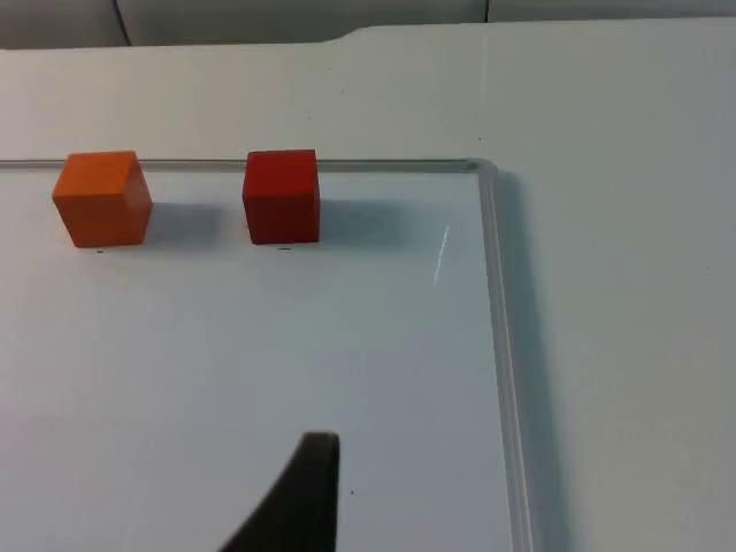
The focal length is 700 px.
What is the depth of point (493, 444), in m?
0.407
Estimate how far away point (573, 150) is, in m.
0.594
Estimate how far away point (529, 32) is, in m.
0.723
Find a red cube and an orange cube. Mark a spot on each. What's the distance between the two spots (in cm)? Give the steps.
Red cube: at (280, 186), depth ≈ 48.7 cm
Orange cube: at (100, 196), depth ≈ 48.6 cm
Offset across the image ≈ 12.3 cm
Depth offset = 48.7 - 48.6 = 0.1 cm
Distance = √(offset across the image² + depth offset²) = √(12.3² + 0.1²) = 12.3 cm
